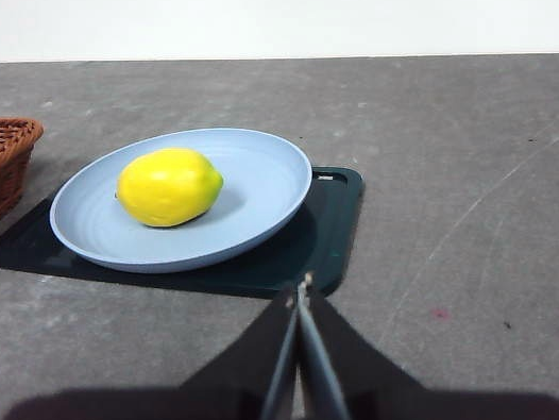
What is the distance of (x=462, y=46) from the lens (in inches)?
26.78

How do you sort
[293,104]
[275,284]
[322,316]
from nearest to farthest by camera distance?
[322,316] → [275,284] → [293,104]

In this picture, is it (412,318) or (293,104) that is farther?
(293,104)

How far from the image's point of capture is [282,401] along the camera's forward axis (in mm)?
97

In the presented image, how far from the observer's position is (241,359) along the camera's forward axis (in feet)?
0.292

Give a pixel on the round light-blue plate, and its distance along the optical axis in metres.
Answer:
(259, 180), 0.407 metres

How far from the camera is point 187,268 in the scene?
311 mm

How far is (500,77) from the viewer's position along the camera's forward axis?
23.36 inches

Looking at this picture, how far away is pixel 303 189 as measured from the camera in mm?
355

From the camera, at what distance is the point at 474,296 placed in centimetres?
29.0

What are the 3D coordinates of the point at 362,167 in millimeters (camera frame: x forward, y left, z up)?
(438, -77, 39)

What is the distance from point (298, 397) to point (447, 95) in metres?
0.436

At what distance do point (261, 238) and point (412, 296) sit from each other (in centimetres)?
10.4

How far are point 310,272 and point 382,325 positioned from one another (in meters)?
0.061

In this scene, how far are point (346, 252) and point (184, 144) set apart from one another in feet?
0.650

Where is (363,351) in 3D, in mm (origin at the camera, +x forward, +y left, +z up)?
(92, -16, -27)

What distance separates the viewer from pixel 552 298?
0.283 m

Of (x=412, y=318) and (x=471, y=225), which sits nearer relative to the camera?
(x=412, y=318)
